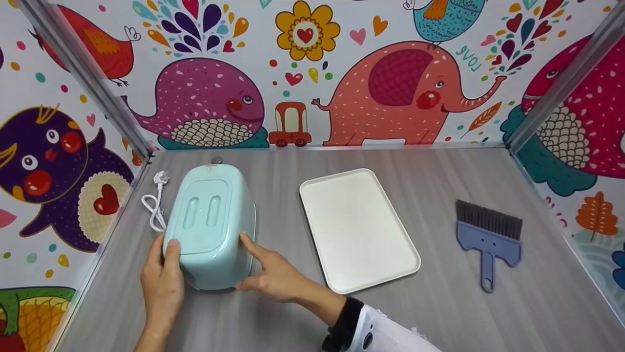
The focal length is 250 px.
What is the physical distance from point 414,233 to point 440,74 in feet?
1.350

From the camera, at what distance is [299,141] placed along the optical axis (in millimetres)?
828

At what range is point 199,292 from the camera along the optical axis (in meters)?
0.539

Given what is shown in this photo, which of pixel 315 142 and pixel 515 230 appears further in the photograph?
pixel 315 142

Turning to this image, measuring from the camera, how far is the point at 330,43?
593mm

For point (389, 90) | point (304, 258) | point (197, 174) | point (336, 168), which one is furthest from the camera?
point (336, 168)

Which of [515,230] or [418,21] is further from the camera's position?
[515,230]

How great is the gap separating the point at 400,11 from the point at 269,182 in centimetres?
51.8

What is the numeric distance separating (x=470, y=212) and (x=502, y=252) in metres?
0.110

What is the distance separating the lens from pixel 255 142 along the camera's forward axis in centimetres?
83.0

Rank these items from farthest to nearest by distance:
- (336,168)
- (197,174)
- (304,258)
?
(336,168) > (304,258) > (197,174)

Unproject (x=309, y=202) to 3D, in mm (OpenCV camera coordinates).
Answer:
(-9, 80, 670)

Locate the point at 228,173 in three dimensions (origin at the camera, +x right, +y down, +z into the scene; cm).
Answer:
(-17.7, 0.3, 53.5)

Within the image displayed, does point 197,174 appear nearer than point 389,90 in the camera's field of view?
Yes

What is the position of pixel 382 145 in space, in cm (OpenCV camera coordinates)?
(22.8, -8.7, 83.8)

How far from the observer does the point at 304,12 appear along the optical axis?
54.3 cm

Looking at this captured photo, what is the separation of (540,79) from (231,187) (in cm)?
83.7

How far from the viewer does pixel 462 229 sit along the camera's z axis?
2.061ft

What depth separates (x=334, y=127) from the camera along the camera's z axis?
0.789 meters

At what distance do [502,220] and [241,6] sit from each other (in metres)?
0.789

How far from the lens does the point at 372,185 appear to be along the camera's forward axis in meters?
0.700

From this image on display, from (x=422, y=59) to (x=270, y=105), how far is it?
16.29 inches

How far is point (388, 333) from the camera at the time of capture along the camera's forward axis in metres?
0.357
